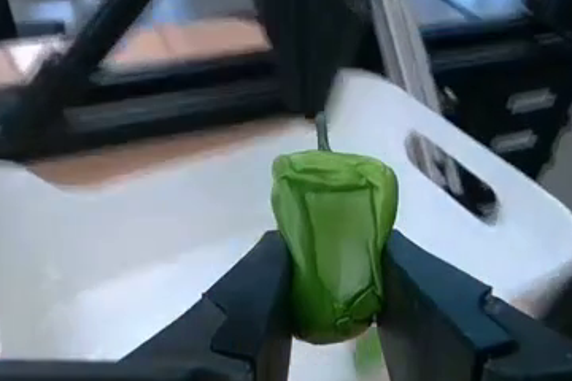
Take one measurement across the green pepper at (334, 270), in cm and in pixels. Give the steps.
Physical span ≈ 3.6 cm
Edge pixels: (334, 153), (334, 342)
Span in pixels = 342 - 153 = 189 px
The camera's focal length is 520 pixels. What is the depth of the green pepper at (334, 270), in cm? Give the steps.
Depth = focal length × physical span / span in pixels = 520 × 3.6 / 189 = 9.9 cm
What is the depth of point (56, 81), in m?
0.292
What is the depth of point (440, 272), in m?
0.084
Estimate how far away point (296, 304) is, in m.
0.092
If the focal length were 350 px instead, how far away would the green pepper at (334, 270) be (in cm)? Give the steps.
Depth = focal length × physical span / span in pixels = 350 × 3.6 / 189 = 6.7 cm
